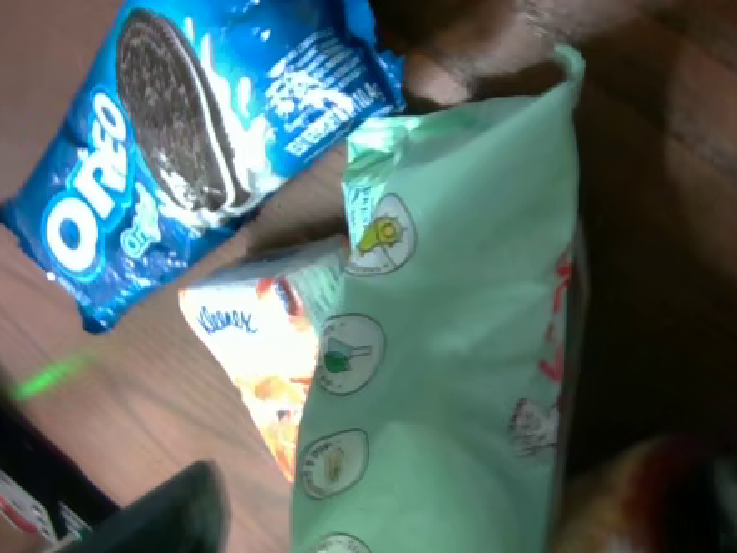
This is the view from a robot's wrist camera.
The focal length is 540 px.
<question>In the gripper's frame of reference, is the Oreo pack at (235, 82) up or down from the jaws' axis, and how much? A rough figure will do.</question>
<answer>up by 7 centimeters</answer>
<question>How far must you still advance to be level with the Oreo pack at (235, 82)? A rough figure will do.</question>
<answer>5 centimeters</answer>
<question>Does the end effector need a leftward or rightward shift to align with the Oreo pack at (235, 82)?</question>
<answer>left</answer>
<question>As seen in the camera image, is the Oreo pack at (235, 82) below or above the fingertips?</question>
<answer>above</answer>
